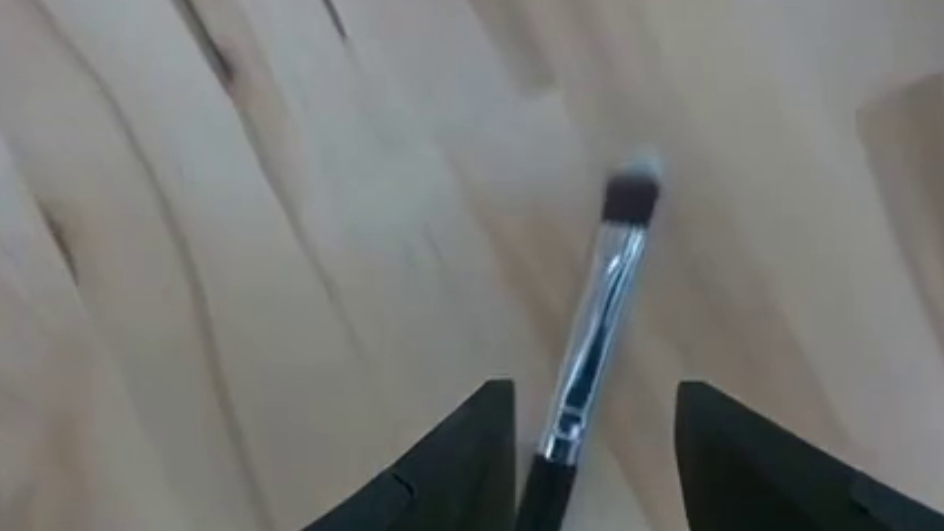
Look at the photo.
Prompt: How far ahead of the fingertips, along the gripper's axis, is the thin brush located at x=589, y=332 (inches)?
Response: 0.7

